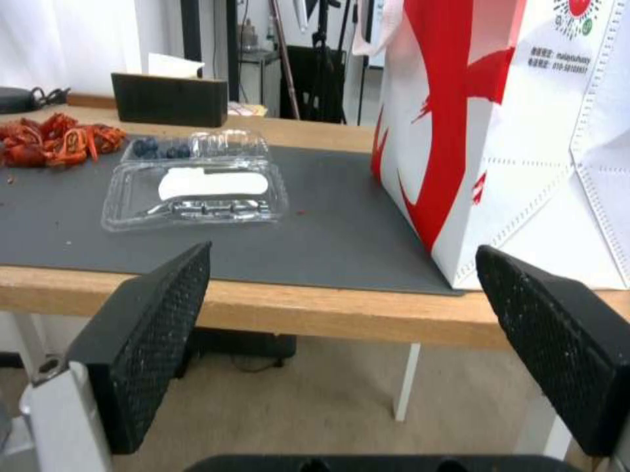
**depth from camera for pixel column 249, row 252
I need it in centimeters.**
32.9 centimeters

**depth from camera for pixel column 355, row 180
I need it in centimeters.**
52.3 centimeters

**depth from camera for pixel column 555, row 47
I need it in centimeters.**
23.9 centimeters

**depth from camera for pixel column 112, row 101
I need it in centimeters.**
80.1 centimeters

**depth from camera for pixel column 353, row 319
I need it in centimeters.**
27.0 centimeters

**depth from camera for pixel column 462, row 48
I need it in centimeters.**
27.2 centimeters

